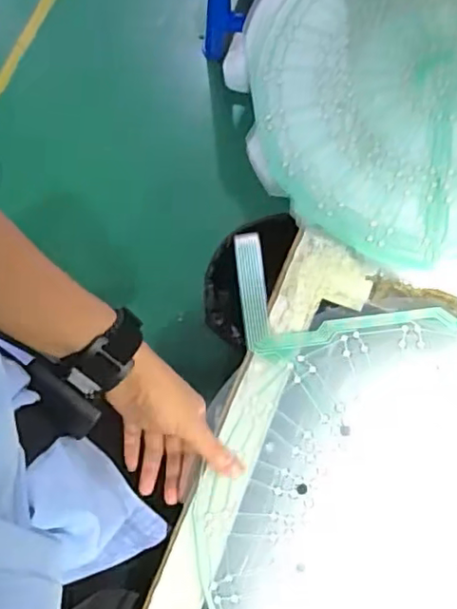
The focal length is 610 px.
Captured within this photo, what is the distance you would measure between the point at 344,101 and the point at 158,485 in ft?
1.262

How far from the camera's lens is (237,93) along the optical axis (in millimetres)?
1547

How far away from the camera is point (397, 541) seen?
474 mm

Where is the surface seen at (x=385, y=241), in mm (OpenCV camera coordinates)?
(135, -54, 530)

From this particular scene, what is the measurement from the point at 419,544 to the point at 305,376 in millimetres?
157

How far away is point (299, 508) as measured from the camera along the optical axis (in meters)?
0.481

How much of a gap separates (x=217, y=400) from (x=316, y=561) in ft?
0.489

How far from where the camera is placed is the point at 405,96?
0.552m

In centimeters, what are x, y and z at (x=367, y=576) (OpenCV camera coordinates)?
(10.7, 21.1, 46.7)

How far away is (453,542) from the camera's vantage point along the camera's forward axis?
1.557 ft

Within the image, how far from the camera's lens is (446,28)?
566 mm

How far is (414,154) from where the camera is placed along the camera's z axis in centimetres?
53.9

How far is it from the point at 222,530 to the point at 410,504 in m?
0.151

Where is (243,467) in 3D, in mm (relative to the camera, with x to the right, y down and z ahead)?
(12, 131, 480)

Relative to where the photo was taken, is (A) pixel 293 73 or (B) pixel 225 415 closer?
(B) pixel 225 415

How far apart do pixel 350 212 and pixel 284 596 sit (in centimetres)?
32.0

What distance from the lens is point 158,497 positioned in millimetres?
528

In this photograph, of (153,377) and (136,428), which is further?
(136,428)

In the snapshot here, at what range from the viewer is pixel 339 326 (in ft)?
1.698

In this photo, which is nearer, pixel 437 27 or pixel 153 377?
pixel 153 377

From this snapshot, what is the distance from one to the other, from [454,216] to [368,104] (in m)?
0.128
